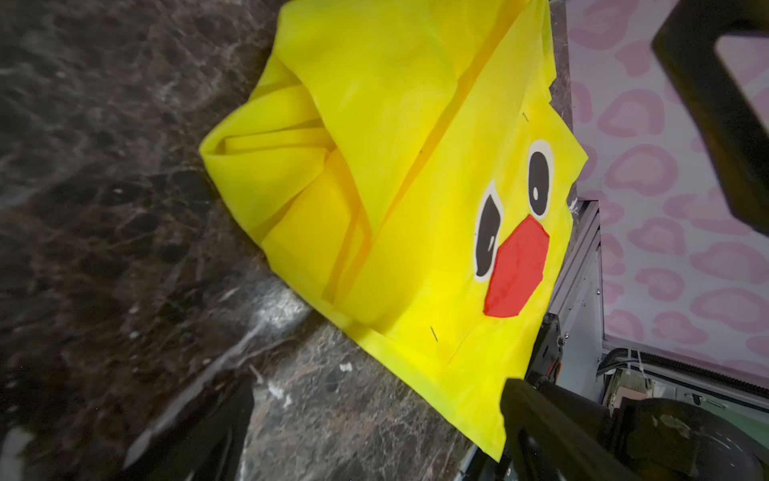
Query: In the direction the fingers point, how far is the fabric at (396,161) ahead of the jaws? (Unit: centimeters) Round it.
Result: 4 cm
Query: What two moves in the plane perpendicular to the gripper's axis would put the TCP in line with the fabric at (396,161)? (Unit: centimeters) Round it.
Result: Right 1 cm and up 7 cm
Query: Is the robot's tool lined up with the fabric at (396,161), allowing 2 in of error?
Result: No
